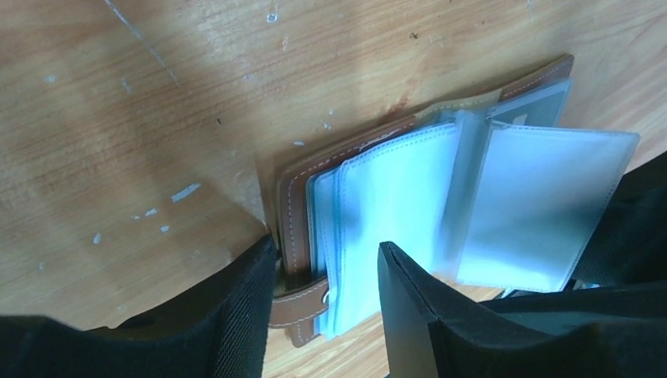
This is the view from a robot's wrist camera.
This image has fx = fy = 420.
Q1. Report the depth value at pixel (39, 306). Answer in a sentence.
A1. The camera is separated from pixel (39, 306) by 114mm.

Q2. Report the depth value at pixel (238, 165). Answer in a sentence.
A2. The camera is separated from pixel (238, 165) by 126mm.

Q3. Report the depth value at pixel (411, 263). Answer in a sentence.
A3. The camera is separated from pixel (411, 263) by 115mm.

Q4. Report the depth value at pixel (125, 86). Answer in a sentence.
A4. The camera is separated from pixel (125, 86) by 96mm.

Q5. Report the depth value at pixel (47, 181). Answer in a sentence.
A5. The camera is separated from pixel (47, 181) by 98mm.

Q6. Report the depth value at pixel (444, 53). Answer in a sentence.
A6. The camera is separated from pixel (444, 53) by 149mm.

